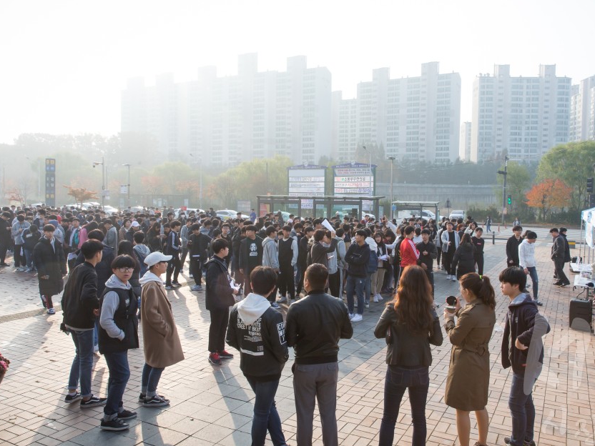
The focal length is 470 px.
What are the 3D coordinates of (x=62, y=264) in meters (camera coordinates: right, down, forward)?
(-4.64, 0.83, 9.53)

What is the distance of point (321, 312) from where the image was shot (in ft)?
12.5

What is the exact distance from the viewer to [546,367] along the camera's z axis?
6602 mm

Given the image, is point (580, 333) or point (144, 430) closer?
point (144, 430)

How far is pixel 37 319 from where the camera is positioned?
363 inches

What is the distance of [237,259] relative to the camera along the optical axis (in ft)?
36.8

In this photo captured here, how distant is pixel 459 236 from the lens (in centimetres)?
1542

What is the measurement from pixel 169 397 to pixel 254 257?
4.48 meters

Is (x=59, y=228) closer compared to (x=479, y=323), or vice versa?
(x=479, y=323)

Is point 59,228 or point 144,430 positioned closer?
point 144,430

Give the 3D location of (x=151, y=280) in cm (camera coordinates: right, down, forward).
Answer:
(-151, 60, 496)

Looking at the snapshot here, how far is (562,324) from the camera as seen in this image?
9.01 meters

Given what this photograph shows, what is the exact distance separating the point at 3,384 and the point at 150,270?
2.72m

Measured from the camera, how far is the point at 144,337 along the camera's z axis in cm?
506

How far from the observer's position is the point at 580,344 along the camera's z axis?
7.68 m

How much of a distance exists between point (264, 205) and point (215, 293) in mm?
21412

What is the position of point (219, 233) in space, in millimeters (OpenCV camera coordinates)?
(-2013, 267, 12182)

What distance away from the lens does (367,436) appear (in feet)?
15.1

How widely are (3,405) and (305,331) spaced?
3.94 metres

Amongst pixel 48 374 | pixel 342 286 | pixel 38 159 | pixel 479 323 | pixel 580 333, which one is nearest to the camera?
pixel 479 323

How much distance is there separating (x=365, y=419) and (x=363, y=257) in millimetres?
4202

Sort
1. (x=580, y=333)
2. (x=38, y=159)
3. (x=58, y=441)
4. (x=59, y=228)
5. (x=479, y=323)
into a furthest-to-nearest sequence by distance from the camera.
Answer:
(x=38, y=159) → (x=59, y=228) → (x=580, y=333) → (x=58, y=441) → (x=479, y=323)

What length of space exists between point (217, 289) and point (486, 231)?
117ft
